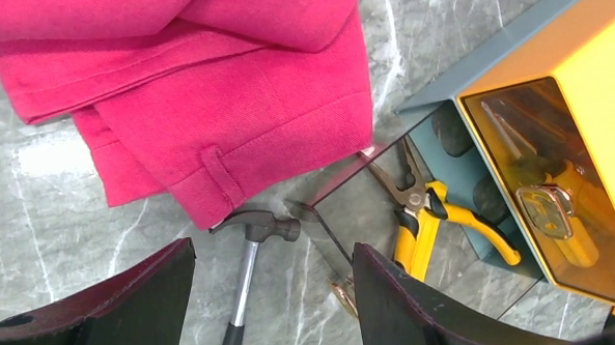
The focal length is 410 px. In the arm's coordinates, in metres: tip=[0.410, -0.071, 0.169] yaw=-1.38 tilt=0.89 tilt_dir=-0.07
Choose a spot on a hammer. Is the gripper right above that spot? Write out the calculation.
Hammer: pixel (236, 309)
Spot straight below the gripper: (221, 220)
Gap right in the image ~ 0.014 m
Gap up in the image ~ -0.067 m
Image right, in the arm's axes = (cos(yaw), sin(yaw)) = (cos(-1.38), sin(-1.38)) = (0.190, -0.982)
Image up, in the arm's axes = (-sin(yaw), cos(yaw)) = (0.982, 0.190)
Move = gap right * image right + gap up * image up = 0.014 * (0.190, -0.982) + (-0.067) * (0.982, 0.190) = (-0.063, -0.026) m
Goal = tip + move = (0.410, -0.071) + (-0.063, -0.026) = (0.347, -0.097) m
Length of the move = sqrt((-0.063)**2 + (-0.026)**2) = 0.068 m
Lined up (within 0.02 m)? 0.068 >= 0.02, so no
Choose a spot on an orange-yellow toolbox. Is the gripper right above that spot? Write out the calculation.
Orange-yellow toolbox: pixel (565, 117)
Spot straight below the gripper: (221, 220)
Gap right in the image ~ 0.153 m
Gap up in the image ~ 0.060 m
Image right, in the arm's axes = (cos(yaw), sin(yaw)) = (cos(-1.38), sin(-1.38)) = (0.190, -0.982)
Image up, in the arm's axes = (-sin(yaw), cos(yaw)) = (0.982, 0.190)
Move = gap right * image right + gap up * image up = 0.153 * (0.190, -0.982) + 0.060 * (0.982, 0.190) = (0.088, -0.139) m
Goal = tip + move = (0.410, -0.071) + (0.088, -0.139) = (0.498, -0.210) m
Length of the move = sqrt(0.088**2 + (-0.139)**2) = 0.165 m
Lined up (within 0.02 m)? 0.165 >= 0.02, so no
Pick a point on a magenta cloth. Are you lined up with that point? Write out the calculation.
Magenta cloth: pixel (218, 65)
Spot straight below the gripper: (221, 220)
Gap right in the image ~ -0.004 m
Gap up in the image ~ 0.104 m
Image right, in the arm's axes = (cos(yaw), sin(yaw)) = (cos(-1.38), sin(-1.38)) = (0.190, -0.982)
Image up, in the arm's axes = (-sin(yaw), cos(yaw)) = (0.982, 0.190)
Move = gap right * image right + gap up * image up = -0.004 * (0.190, -0.982) + 0.104 * (0.982, 0.190) = (0.101, 0.024) m
Goal = tip + move = (0.410, -0.071) + (0.101, 0.024) = (0.511, -0.047) m
Length of the move = sqrt(0.101**2 + 0.024**2) = 0.104 m
Lined up (within 0.02 m)? 0.104 >= 0.02, so no
